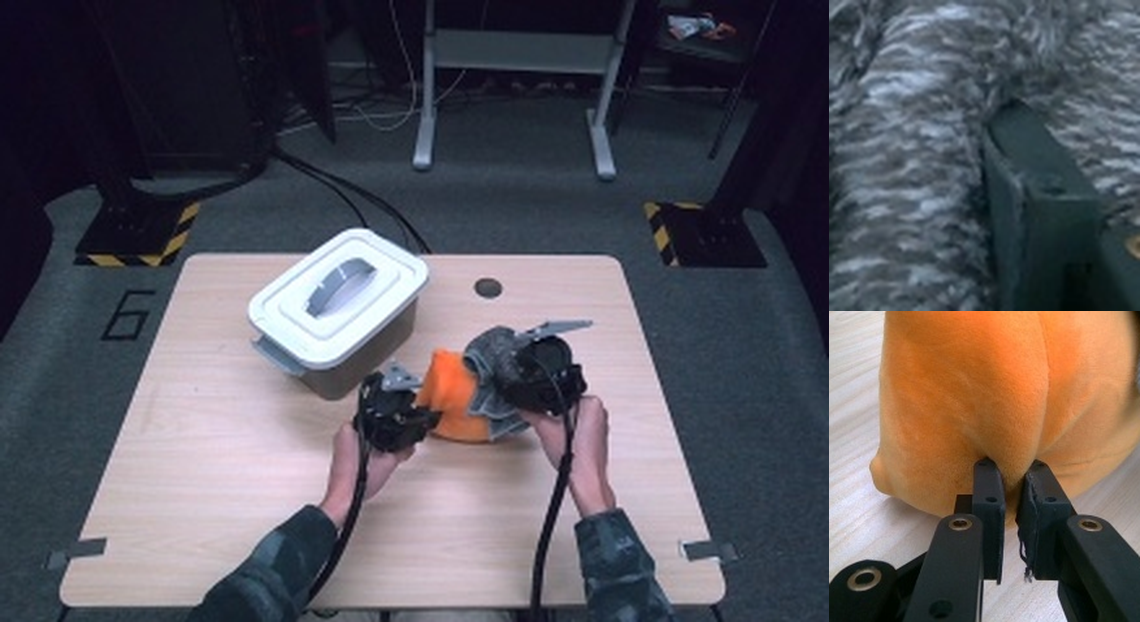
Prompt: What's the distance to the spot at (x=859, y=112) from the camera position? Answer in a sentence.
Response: From the lens, the spot at (x=859, y=112) is about 3.4 inches away.

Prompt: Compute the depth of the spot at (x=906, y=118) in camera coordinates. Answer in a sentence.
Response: By my estimate, the spot at (x=906, y=118) is 3.4 inches from the camera.

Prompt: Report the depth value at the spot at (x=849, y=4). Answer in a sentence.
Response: The spot at (x=849, y=4) appears at a camera distance of 3.5 inches.

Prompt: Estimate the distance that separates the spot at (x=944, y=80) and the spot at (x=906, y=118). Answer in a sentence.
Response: The estimated distance from the spot at (x=906, y=118) to the spot at (x=944, y=80) is 0.3 inches.

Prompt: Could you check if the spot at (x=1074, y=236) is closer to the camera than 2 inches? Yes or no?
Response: no

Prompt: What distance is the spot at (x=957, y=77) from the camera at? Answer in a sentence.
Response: By my estimate, the spot at (x=957, y=77) is 3.5 inches from the camera.

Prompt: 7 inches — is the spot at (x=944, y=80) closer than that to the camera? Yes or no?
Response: yes

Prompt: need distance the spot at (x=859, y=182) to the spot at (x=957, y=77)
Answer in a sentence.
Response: As the crow flies, the spot at (x=859, y=182) to the spot at (x=957, y=77) is 0.7 inches.

